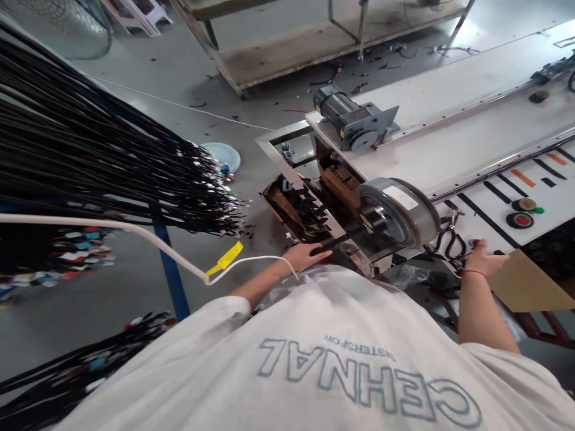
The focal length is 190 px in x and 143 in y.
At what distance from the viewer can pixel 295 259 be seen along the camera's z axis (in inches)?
17.49

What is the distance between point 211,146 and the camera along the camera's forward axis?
1.893 metres

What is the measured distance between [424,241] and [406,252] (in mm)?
166

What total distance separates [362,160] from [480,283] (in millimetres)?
511

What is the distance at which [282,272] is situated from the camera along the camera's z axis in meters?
0.421

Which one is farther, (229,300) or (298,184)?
(298,184)

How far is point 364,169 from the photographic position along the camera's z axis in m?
0.537

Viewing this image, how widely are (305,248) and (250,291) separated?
0.157 m

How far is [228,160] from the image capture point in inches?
69.45

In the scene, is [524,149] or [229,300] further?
[524,149]

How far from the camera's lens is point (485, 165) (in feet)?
1.417

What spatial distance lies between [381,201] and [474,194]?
37.2cm

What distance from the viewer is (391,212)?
0.330m

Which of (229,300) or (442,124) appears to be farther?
(442,124)

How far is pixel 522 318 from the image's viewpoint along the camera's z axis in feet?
2.377

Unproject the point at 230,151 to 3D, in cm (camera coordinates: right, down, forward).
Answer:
(-45.8, -71.9, 177.7)

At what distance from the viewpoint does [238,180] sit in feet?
5.733

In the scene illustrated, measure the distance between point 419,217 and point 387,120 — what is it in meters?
0.411

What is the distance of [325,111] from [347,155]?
170 mm

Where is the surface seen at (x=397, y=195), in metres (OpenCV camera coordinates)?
(0.199, -0.048, 0.306)

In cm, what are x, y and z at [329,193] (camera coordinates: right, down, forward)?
(23.5, -15.7, 102.8)
